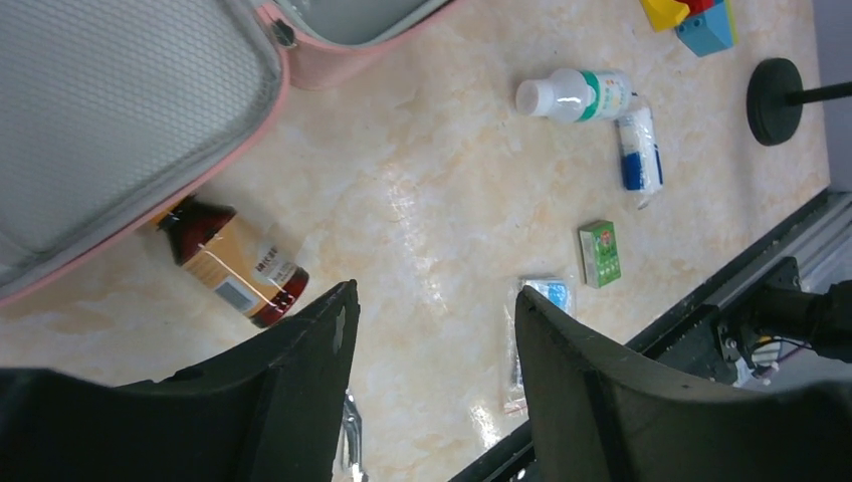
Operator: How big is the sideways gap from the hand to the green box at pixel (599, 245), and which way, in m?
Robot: Right by 0.156 metres.
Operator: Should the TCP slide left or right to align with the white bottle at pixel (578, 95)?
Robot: Right.
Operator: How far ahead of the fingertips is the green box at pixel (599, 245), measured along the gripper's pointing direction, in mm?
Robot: 180 millimetres.
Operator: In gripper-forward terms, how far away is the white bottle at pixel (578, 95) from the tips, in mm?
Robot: 235 millimetres.
